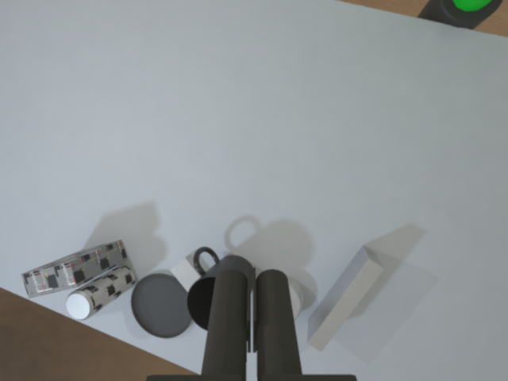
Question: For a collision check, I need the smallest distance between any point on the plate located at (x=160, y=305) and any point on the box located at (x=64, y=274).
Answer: ~4.9 centimeters

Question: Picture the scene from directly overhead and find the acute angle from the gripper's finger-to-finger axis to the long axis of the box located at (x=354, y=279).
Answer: ~58 deg

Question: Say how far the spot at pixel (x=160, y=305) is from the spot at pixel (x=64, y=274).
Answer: ~20.2 centimeters

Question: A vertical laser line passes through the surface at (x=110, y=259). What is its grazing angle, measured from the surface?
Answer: ~0 deg

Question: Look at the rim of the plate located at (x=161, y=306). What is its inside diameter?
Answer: ~13.4 centimeters

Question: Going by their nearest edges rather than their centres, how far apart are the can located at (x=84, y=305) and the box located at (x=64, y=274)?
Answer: ~0.8 centimeters

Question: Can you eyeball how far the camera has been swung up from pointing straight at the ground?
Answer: ~13 deg

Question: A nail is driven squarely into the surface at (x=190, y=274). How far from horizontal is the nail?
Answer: ~90 deg

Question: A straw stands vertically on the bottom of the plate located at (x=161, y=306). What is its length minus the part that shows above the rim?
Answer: ~0.8 centimeters

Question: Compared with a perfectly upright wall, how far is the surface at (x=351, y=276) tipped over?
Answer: ~1 deg

